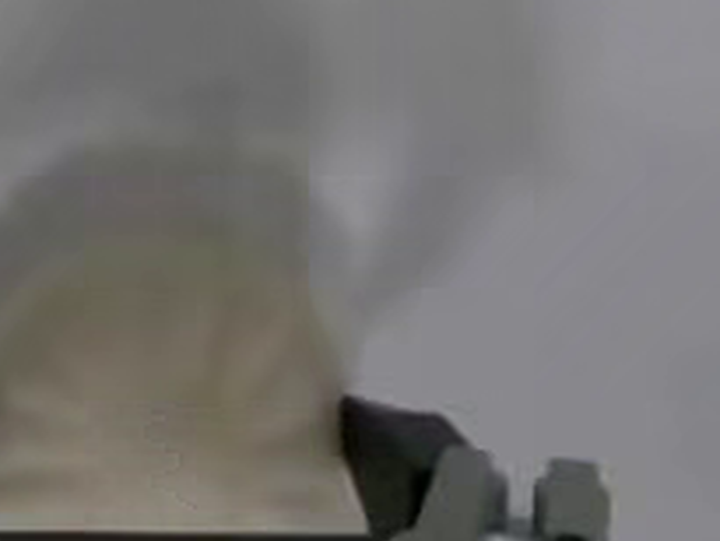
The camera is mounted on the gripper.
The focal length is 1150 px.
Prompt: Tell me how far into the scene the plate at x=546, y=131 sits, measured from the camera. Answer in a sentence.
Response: The camera is 261 mm from the plate at x=546, y=131.

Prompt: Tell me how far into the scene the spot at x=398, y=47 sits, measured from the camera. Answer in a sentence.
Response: The camera is 245 mm from the spot at x=398, y=47.

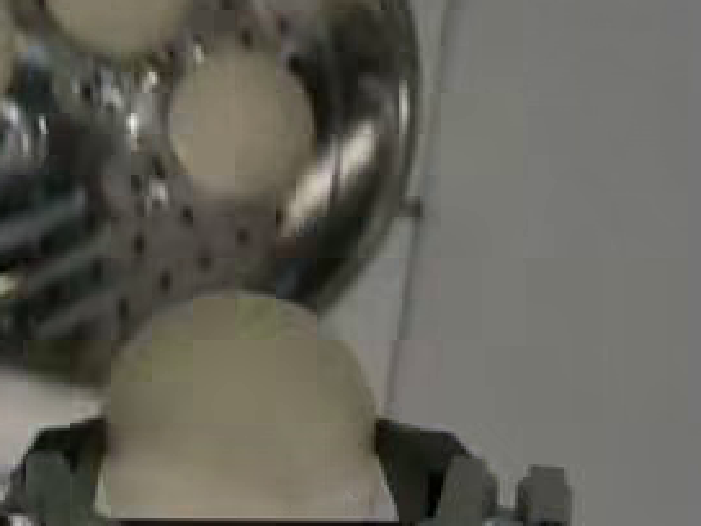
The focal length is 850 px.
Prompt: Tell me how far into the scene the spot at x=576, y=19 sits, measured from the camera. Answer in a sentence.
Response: The camera is 560 mm from the spot at x=576, y=19.

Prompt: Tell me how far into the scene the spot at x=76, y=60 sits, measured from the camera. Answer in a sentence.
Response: The camera is 396 mm from the spot at x=76, y=60.

